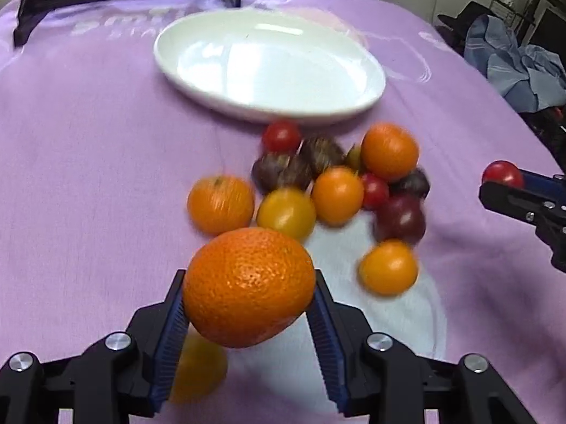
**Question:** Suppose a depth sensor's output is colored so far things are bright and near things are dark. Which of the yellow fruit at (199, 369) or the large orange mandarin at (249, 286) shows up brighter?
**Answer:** the yellow fruit

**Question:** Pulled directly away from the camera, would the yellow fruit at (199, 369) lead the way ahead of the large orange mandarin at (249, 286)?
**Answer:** yes

